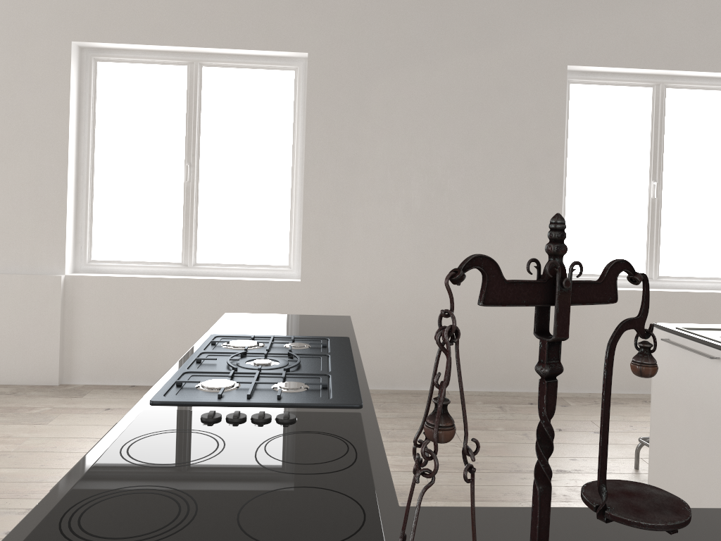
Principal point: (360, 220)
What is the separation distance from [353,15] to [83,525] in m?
4.43

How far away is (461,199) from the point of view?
4894 mm

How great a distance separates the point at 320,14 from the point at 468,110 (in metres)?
1.37

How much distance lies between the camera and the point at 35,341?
4654 mm

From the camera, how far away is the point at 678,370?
2.76m

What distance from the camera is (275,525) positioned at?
36.5 inches

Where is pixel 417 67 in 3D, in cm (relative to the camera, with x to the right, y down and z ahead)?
(45, -120, 486)

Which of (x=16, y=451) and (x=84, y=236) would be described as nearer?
(x=16, y=451)

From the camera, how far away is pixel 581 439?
3879 millimetres

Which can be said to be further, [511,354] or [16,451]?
[511,354]

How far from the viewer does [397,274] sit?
4871mm

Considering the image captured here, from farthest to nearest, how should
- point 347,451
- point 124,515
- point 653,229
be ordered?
1. point 653,229
2. point 347,451
3. point 124,515

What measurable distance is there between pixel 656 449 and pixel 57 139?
4426 millimetres

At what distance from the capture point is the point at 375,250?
15.9ft

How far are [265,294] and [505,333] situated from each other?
192 cm

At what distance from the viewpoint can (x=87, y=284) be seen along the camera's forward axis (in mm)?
4733

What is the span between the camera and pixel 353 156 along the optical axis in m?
4.84

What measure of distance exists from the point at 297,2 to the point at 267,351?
3.45 meters

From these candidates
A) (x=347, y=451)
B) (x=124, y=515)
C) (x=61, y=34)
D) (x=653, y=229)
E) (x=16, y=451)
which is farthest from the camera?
(x=653, y=229)

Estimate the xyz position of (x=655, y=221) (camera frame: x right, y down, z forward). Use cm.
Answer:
(245, 1, 516)

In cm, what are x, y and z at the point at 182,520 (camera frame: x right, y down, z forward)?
(-27, 45, 93)

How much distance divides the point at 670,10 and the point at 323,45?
9.15 ft

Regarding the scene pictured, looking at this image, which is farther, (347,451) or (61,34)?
(61,34)
